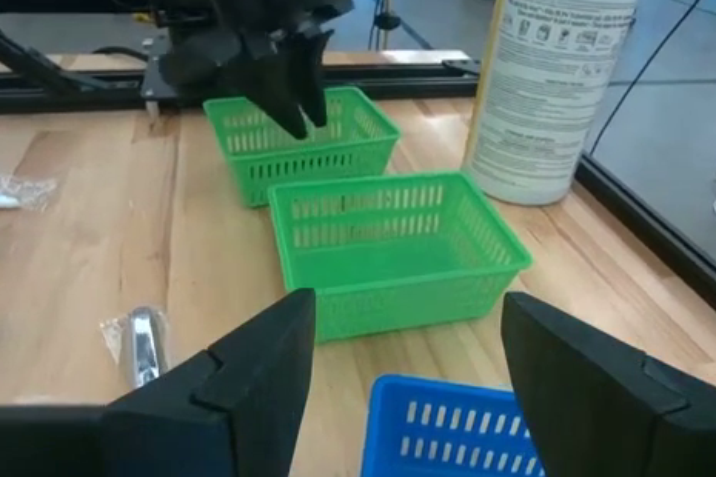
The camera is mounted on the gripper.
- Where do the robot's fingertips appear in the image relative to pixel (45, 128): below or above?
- The robot's fingertips appear below pixel (45, 128) in the image.
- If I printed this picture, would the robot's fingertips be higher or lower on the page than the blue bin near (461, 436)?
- The robot's fingertips are higher in the picture.
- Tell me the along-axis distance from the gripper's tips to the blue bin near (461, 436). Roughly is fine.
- 0.09 metres in the pointing direction.
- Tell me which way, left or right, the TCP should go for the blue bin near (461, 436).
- Right, no doubt.
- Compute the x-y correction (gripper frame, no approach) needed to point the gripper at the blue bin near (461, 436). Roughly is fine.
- It's 0.03 metres right and 0.13 metres down.
